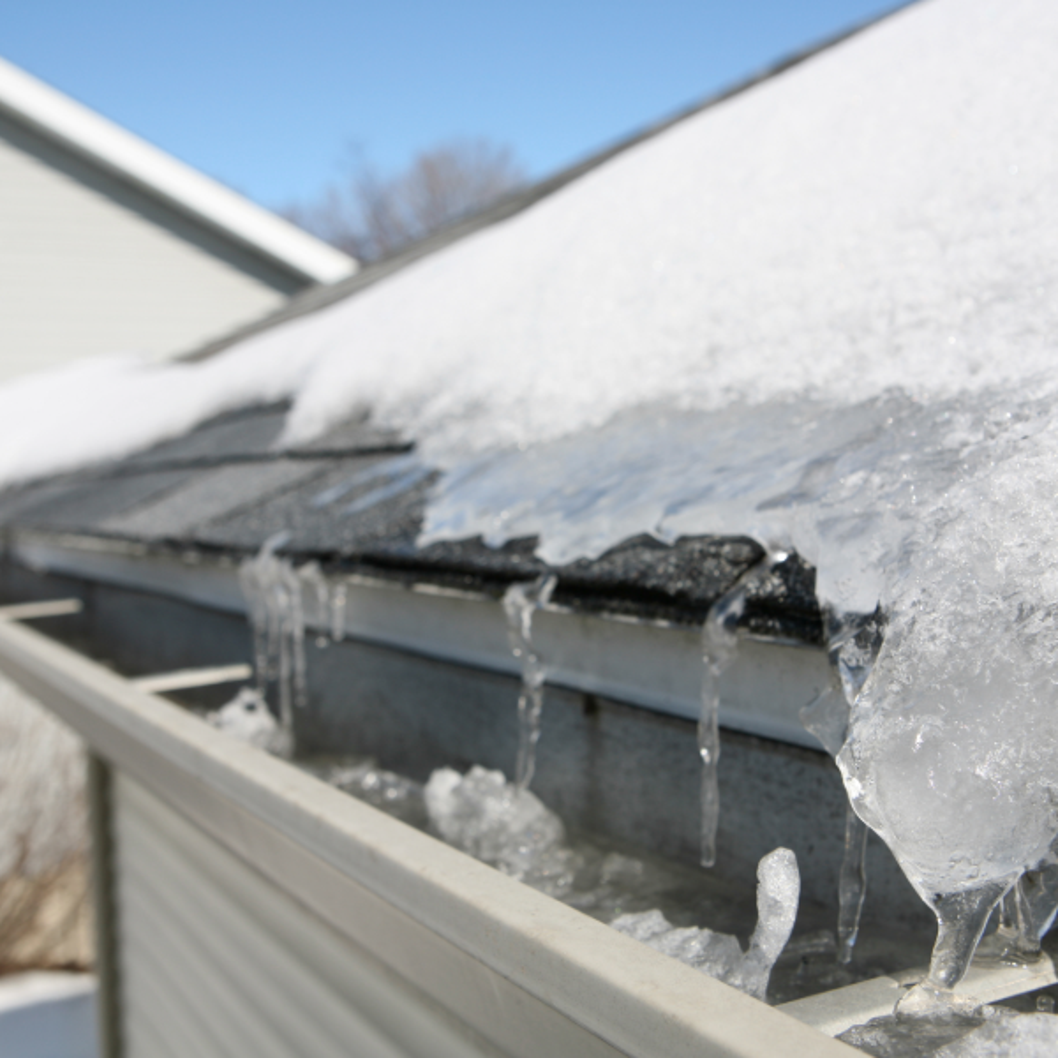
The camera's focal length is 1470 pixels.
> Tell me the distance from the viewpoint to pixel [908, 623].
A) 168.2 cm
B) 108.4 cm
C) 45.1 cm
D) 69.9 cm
C
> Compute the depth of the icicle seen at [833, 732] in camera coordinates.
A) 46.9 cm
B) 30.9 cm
A
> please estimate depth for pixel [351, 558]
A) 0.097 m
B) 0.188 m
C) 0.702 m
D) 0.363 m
C
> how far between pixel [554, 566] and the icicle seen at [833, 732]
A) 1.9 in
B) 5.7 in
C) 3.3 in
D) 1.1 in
B
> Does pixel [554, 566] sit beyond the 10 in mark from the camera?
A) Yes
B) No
A
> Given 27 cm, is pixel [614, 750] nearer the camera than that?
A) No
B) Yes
A
